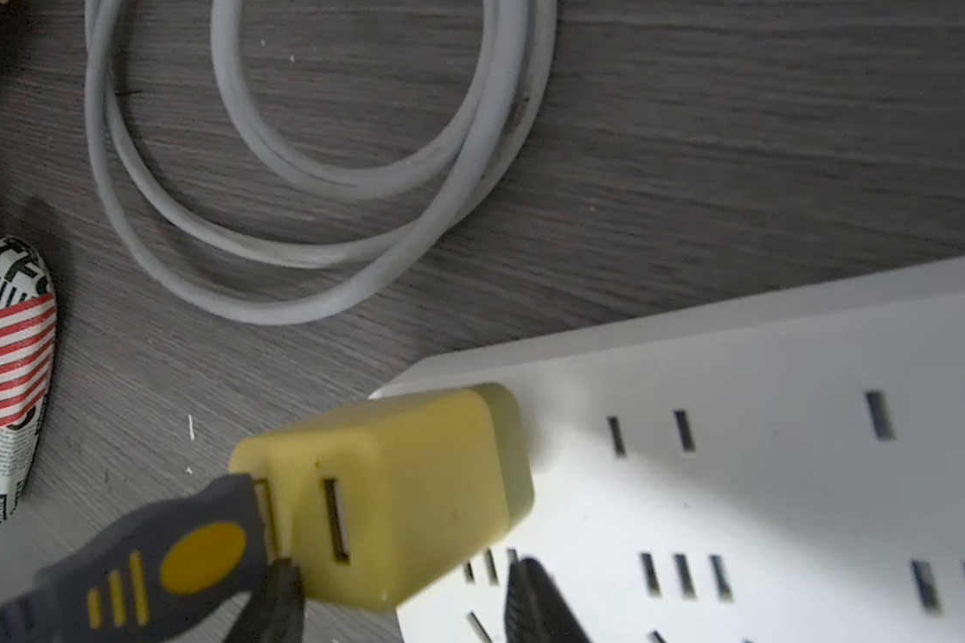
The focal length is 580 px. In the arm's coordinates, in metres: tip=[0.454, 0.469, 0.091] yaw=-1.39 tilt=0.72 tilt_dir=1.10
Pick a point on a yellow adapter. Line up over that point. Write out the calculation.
Yellow adapter: at (400, 493)
Spot straight below the gripper: (420, 585)
Offset right in the image: about 0.000 m
Offset up in the image: about 0.015 m
Image right, in the arm's axes = (cos(yaw), sin(yaw)) = (cos(-1.39), sin(-1.39)) = (0.180, -0.984)
Image up, in the arm's axes = (-sin(yaw), cos(yaw)) = (0.984, 0.180)
Move = offset right * image right + offset up * image up = 0.000 * (0.180, -0.984) + 0.015 * (0.984, 0.180) = (0.015, 0.003) m
New position = tip + move = (0.454, 0.469) + (0.015, 0.003) = (0.469, 0.472) m
Length of the move = sqrt(0.015^2 + 0.003^2) = 0.015 m
Already lined up (within 0.02 m)? 0.015 < 0.02, so yes
